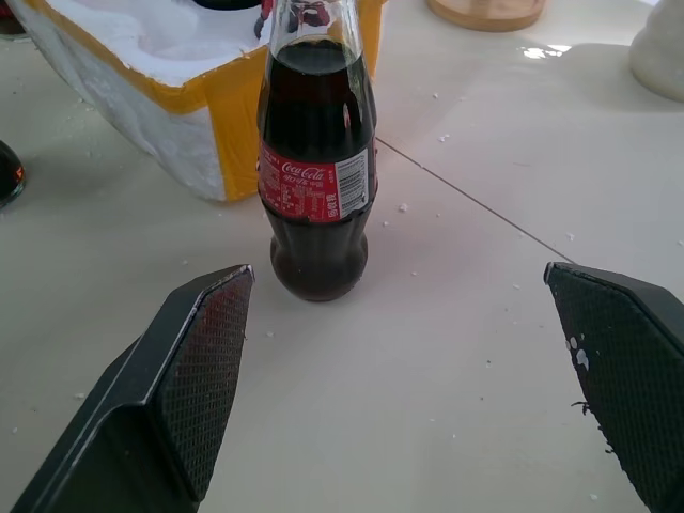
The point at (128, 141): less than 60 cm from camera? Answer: Yes.
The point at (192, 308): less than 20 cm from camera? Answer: Yes.
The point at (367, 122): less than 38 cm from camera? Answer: Yes.
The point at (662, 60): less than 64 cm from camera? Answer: Yes.
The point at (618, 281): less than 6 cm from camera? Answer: No.
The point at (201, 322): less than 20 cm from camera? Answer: Yes.
